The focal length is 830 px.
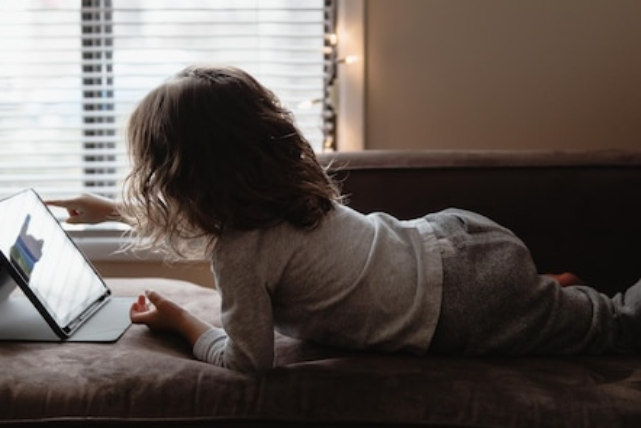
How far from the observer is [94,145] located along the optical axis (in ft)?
8.29

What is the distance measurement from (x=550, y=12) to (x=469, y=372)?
1.33 m

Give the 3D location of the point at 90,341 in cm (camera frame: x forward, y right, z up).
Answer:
(149, -40, -22)

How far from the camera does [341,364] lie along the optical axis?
4.46ft

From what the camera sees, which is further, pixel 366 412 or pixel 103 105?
pixel 103 105

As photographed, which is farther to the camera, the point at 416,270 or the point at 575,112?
the point at 575,112

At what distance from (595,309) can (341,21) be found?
1216 mm

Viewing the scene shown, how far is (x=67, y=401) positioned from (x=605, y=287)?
44.0 inches

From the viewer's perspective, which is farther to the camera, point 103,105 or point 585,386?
point 103,105

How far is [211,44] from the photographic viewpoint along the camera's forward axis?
243 cm

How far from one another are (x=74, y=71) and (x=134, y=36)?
0.67 feet

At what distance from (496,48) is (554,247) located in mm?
759

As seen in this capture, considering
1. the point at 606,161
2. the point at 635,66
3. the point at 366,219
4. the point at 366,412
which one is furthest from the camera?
the point at 635,66

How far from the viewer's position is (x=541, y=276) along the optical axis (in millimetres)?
1480

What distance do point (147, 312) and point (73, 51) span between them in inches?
46.2

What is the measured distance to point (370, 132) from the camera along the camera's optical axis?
2.37 meters

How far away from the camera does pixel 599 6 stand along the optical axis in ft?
7.51

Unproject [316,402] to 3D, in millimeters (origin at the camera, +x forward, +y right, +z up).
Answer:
(1272, -5, -285)

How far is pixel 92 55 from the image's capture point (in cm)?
249

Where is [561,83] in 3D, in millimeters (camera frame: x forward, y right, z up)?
(2320, 683, 369)

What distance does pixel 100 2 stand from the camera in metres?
2.45

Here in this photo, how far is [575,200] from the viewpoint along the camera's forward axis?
1.78 meters

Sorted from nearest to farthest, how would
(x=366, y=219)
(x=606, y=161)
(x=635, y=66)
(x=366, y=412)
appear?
1. (x=366, y=412)
2. (x=366, y=219)
3. (x=606, y=161)
4. (x=635, y=66)
